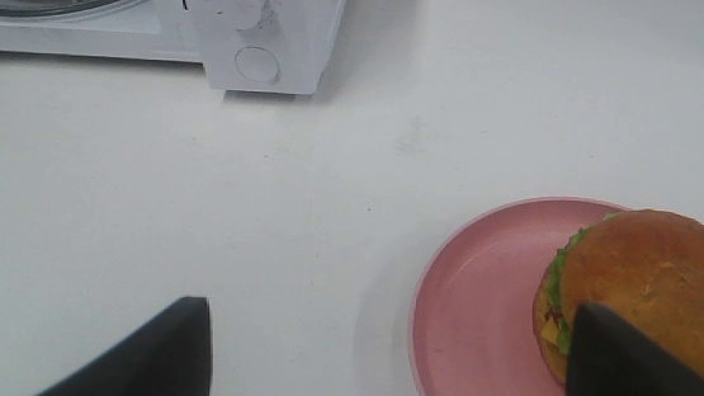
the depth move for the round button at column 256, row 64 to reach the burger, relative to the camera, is closer
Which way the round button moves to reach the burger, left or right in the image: right.
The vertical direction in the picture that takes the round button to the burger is down.
